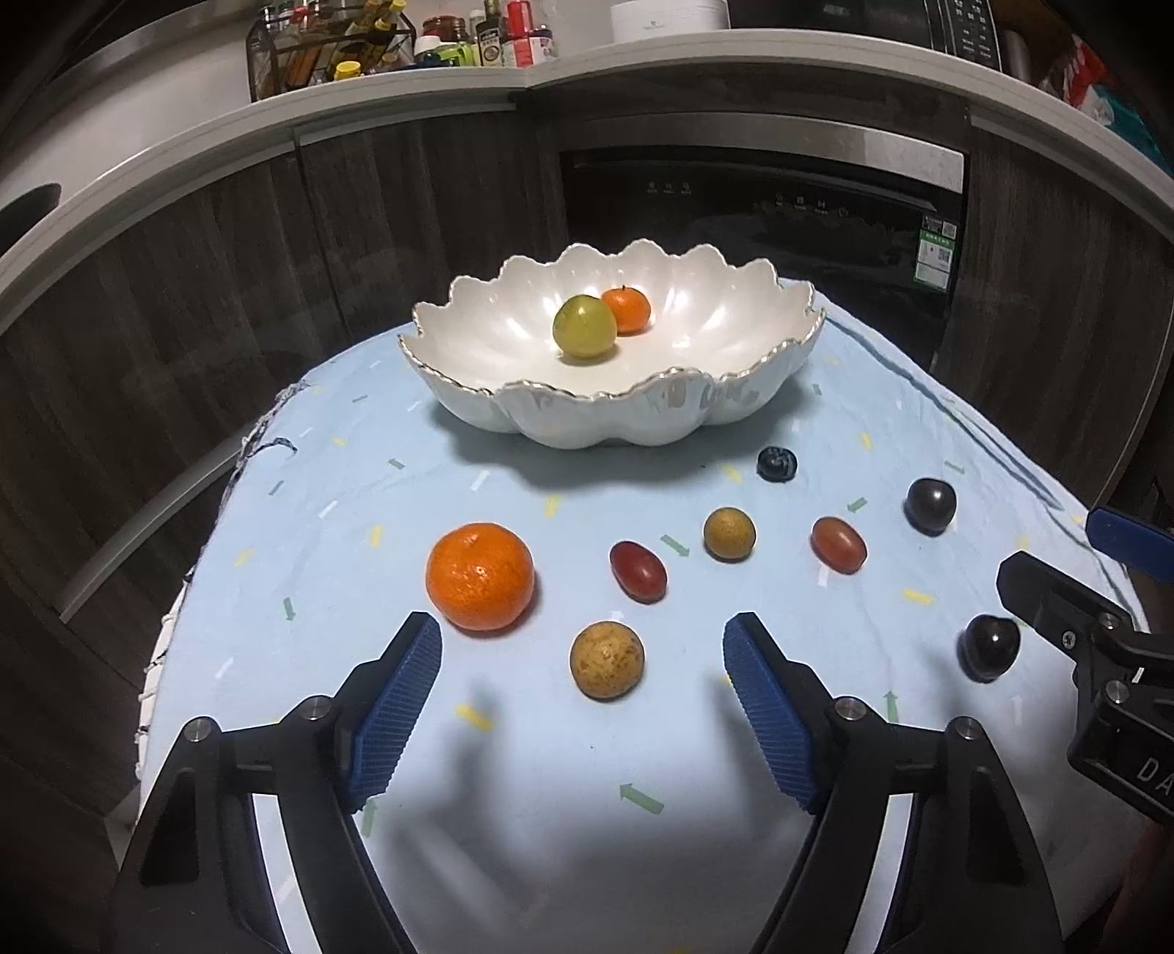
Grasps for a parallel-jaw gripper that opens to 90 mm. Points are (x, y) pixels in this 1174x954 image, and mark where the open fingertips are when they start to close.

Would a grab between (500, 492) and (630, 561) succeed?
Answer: No

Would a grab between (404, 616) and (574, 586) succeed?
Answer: Yes

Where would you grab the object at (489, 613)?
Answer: [[415, 619], [559, 558]]

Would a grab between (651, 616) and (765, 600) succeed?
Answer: No

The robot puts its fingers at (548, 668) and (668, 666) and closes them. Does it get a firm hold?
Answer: Yes

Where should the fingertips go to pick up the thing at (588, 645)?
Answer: [[542, 672], [671, 658]]

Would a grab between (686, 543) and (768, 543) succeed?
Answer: Yes

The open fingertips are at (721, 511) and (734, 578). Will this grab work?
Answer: Yes

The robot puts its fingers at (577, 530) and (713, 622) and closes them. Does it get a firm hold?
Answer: Yes

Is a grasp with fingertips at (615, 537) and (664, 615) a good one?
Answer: Yes

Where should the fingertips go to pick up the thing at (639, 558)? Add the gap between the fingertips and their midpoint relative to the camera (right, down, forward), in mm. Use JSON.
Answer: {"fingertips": [[597, 599], [673, 552]], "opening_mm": 40, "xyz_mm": [25, 31, 186]}

